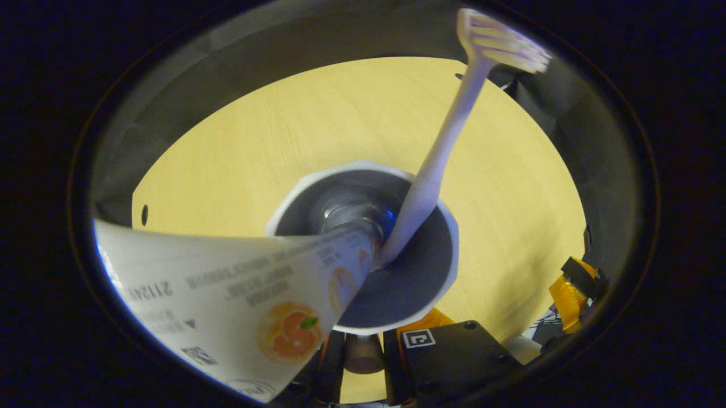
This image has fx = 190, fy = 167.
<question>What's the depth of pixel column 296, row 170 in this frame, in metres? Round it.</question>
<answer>0.25 m</answer>
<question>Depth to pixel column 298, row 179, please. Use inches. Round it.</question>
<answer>10 in</answer>
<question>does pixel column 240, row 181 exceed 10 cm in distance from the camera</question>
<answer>yes</answer>
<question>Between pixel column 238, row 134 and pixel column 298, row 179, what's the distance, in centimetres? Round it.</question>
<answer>19 cm</answer>
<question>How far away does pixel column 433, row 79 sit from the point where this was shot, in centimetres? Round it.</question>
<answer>31 cm</answer>
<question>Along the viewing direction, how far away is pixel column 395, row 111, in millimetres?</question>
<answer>276 mm</answer>
